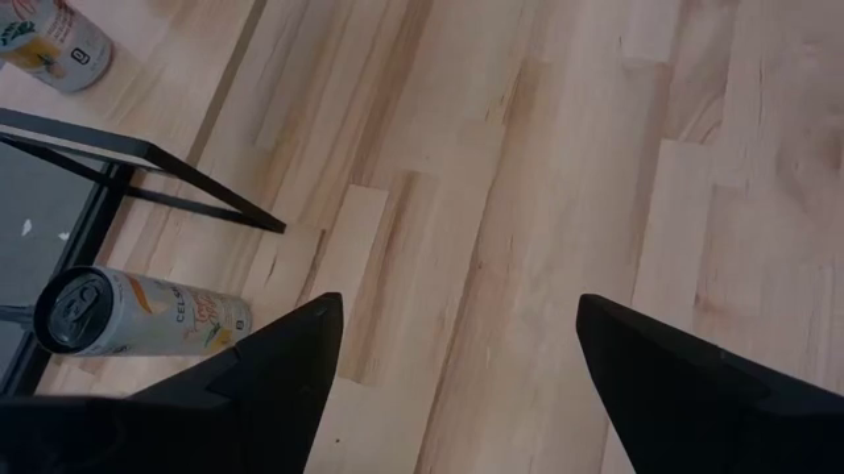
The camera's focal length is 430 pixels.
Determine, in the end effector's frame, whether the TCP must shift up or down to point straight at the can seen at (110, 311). down
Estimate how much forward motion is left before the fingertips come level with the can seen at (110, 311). 13.0 centimetres
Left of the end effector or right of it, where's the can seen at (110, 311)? left
